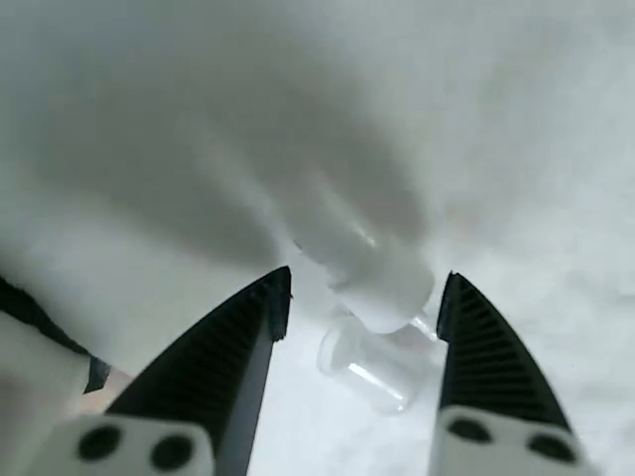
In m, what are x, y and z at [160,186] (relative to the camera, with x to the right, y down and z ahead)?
(-0.045, -0.014, 0.122)

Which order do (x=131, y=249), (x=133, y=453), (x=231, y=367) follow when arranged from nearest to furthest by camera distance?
(x=133, y=453) → (x=231, y=367) → (x=131, y=249)

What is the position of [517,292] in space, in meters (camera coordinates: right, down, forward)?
(0.063, 0.018, 0.148)

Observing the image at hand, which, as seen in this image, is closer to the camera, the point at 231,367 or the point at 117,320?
the point at 231,367

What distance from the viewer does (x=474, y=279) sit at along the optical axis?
14.4 centimetres

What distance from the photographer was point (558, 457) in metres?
0.072

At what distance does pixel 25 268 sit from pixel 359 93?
0.104 meters

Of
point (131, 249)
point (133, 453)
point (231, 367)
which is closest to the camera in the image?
point (133, 453)

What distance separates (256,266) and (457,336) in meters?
0.062

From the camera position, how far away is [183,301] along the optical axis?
0.453ft

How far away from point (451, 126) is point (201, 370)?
0.292 feet

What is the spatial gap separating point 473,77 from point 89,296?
0.125 meters

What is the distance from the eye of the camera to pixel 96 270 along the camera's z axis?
13.0 centimetres

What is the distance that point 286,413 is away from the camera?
16.3 centimetres

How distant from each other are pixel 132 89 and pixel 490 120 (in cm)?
9.4

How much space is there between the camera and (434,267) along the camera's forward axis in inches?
5.53

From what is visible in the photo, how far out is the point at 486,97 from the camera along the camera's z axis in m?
0.121

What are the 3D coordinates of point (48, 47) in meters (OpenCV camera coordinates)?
(-0.065, -0.045, 0.104)

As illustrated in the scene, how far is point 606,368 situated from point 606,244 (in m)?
0.053

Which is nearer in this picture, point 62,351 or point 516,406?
point 516,406

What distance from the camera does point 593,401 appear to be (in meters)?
0.173

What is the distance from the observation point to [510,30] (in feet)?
0.379

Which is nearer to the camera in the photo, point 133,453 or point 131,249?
point 133,453
